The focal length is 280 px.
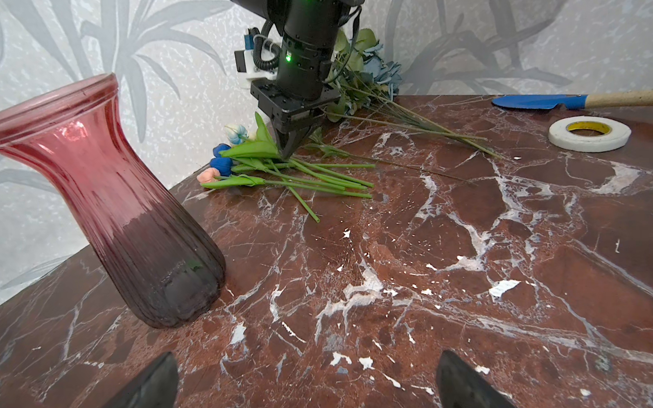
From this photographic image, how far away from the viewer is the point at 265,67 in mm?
333

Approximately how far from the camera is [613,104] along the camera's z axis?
409 mm

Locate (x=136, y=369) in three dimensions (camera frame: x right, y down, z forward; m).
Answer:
(-0.187, 0.152, 0.254)

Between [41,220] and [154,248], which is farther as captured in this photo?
[41,220]

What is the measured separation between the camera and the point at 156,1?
0.497 metres

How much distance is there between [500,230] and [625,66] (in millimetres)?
402

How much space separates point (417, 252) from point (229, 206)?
0.972 feet

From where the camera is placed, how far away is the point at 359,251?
31.2 cm

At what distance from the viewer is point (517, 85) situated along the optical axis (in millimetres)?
557

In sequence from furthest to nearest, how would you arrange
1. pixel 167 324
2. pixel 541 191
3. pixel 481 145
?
pixel 481 145 > pixel 541 191 > pixel 167 324

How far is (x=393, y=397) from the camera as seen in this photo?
0.660 feet

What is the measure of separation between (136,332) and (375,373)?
257mm

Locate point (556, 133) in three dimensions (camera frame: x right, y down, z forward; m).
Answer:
(0.298, -0.085, 0.384)

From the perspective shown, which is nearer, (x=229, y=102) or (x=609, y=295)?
(x=609, y=295)

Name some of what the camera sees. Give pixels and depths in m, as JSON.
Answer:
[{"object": "tulips", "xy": [255, 165], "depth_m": 0.484}]

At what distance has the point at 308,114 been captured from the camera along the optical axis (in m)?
0.334

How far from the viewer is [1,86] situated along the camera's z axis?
364 mm
